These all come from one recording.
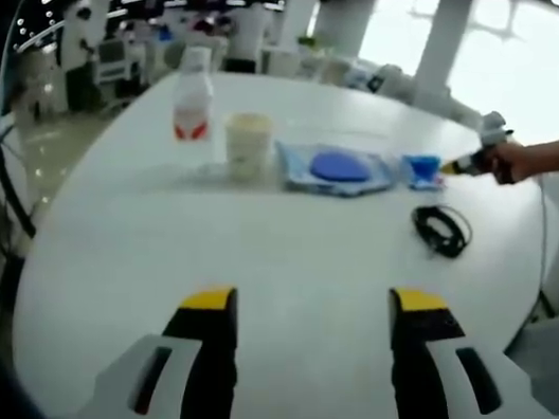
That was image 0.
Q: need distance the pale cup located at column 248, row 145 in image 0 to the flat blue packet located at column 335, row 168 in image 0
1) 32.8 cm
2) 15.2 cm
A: 2) 15.2 cm
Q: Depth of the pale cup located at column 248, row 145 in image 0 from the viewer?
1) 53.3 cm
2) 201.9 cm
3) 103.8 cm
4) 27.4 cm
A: 4) 27.4 cm
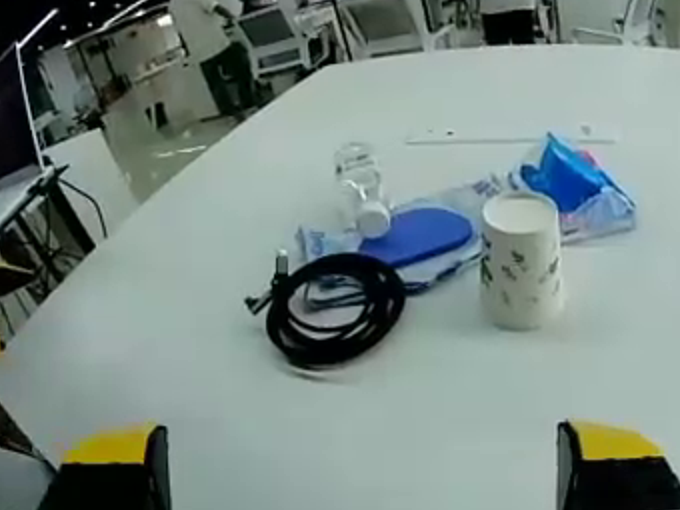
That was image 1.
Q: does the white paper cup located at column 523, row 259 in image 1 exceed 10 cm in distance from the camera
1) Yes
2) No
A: 1) Yes
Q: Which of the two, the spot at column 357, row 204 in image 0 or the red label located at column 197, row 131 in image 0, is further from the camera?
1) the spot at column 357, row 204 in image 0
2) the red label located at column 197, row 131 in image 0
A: 1) the spot at column 357, row 204 in image 0
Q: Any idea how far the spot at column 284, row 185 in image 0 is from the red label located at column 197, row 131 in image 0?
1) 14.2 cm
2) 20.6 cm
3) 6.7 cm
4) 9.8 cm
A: 1) 14.2 cm
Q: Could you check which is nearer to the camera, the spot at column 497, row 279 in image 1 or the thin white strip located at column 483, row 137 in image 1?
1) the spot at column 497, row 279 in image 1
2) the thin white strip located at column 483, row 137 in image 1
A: 1) the spot at column 497, row 279 in image 1
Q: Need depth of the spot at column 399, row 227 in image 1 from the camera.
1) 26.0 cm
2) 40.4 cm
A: 2) 40.4 cm
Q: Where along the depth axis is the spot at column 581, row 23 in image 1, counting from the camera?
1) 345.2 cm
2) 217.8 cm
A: 2) 217.8 cm
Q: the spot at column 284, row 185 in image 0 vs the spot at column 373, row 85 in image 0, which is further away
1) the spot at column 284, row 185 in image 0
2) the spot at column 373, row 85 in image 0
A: 2) the spot at column 373, row 85 in image 0
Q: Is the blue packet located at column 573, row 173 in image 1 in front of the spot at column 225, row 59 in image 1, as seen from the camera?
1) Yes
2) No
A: 1) Yes
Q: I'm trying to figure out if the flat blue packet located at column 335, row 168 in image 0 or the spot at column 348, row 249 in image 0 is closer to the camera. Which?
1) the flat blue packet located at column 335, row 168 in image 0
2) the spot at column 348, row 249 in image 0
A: 2) the spot at column 348, row 249 in image 0
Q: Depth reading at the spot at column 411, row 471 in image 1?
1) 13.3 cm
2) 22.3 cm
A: 2) 22.3 cm
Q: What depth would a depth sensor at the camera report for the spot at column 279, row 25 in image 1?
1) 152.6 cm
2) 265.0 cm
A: 2) 265.0 cm
